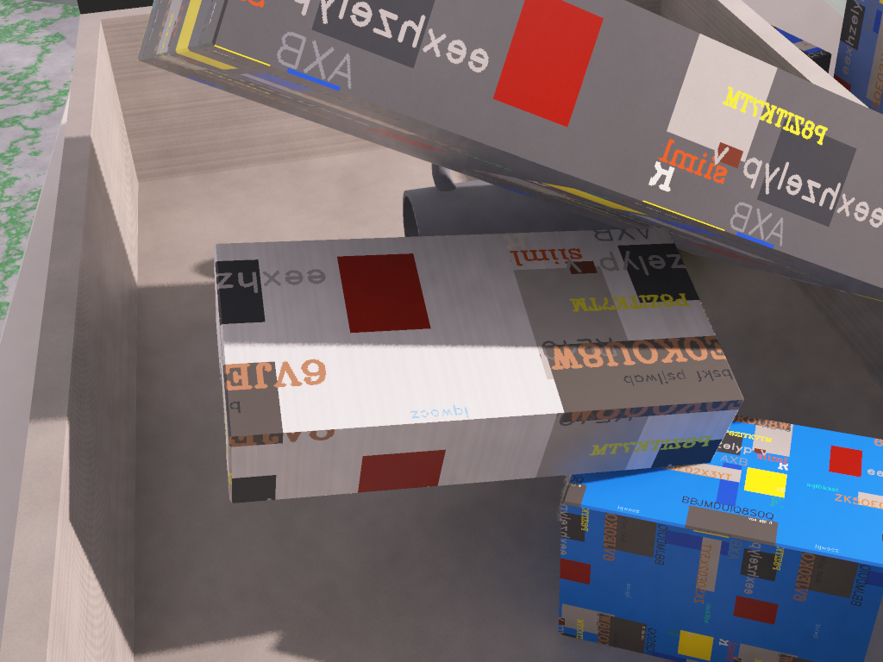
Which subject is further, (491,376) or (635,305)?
(635,305)

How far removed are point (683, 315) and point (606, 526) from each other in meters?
0.084

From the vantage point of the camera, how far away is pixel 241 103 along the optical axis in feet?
2.525

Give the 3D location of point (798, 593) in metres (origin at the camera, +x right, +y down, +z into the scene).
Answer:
(0.128, 0.094, 0.409)

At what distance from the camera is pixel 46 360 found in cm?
43.5

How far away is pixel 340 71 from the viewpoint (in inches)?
12.70

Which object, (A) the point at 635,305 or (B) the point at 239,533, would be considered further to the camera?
(B) the point at 239,533

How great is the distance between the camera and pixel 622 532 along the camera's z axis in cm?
41.9

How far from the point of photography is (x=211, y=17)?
323mm

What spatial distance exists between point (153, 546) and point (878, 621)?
1.025 ft

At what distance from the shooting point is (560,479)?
0.537 meters

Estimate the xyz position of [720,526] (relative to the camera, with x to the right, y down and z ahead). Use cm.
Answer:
(9.9, 7.0, 40.6)

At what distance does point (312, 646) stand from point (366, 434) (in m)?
0.133

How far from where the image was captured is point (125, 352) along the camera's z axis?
586 mm

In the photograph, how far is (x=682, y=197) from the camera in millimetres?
369

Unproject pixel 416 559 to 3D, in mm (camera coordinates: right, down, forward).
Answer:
(-11, 101, 501)

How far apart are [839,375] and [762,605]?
0.207m

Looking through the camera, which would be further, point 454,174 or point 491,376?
point 454,174

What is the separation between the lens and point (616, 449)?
0.413 metres

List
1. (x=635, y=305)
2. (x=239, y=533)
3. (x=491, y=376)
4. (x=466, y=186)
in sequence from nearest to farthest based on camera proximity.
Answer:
(x=491, y=376) → (x=635, y=305) → (x=239, y=533) → (x=466, y=186)

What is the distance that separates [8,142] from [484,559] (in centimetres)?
278.5

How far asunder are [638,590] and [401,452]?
0.115m

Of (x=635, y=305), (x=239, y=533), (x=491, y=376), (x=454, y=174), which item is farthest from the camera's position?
(x=454, y=174)
